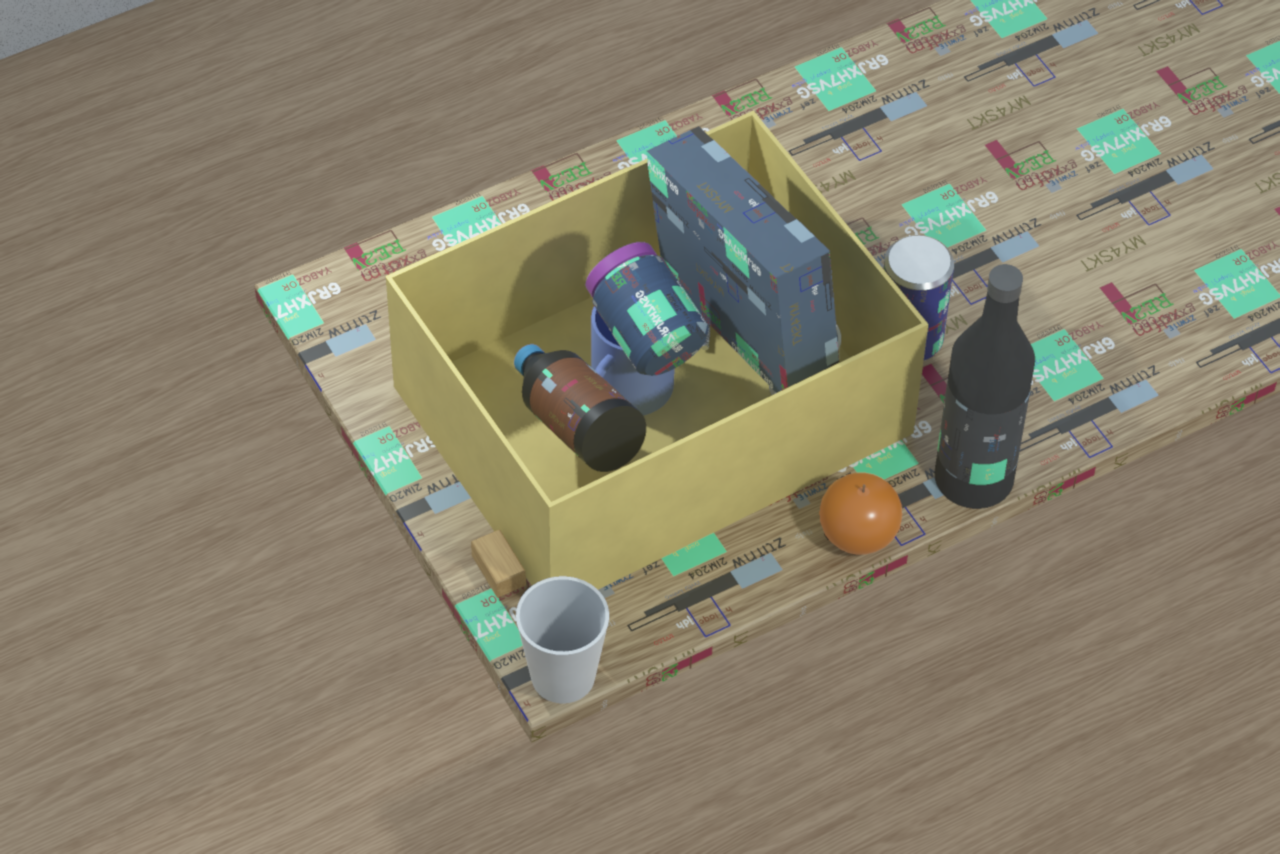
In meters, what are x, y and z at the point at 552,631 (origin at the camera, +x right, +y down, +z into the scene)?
(-0.079, 0.185, 3.112)

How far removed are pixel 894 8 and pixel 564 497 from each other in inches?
76.50

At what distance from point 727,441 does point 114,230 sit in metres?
1.67

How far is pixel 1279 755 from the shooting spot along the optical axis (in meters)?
4.11

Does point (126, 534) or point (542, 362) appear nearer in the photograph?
point (542, 362)

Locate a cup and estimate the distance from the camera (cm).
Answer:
[562, 636], 312.0 cm

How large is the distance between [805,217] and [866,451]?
0.23m

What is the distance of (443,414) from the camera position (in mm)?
3198

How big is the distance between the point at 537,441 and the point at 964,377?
0.43 meters

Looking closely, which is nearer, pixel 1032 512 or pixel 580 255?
pixel 580 255

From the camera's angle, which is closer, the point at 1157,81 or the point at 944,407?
the point at 944,407

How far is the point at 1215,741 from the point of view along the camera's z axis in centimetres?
412.2

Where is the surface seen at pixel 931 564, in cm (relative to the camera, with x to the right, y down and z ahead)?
(36.1, 17.0, 426.6)

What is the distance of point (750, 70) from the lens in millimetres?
4742

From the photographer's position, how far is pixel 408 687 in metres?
4.15

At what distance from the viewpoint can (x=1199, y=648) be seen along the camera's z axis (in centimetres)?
419.9

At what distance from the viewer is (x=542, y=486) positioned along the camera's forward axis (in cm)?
324.2

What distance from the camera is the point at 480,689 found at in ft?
13.62
